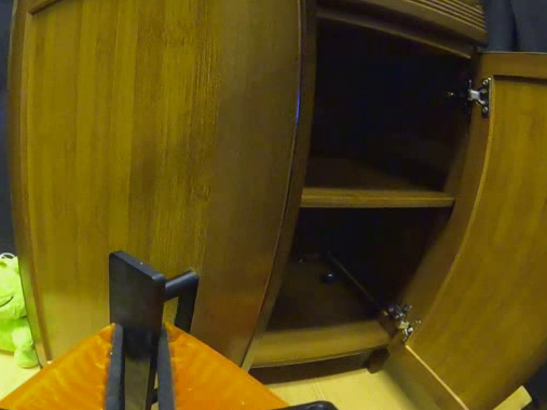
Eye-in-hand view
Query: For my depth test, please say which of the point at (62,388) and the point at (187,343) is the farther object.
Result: The point at (187,343), it's more distant.
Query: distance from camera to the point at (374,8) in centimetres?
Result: 27.3 centimetres from the camera.
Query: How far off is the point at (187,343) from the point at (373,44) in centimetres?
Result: About 41.3 centimetres apart.
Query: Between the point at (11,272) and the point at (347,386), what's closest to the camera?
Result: The point at (11,272) is in front.
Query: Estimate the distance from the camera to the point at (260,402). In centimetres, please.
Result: Close to 8.9 centimetres.
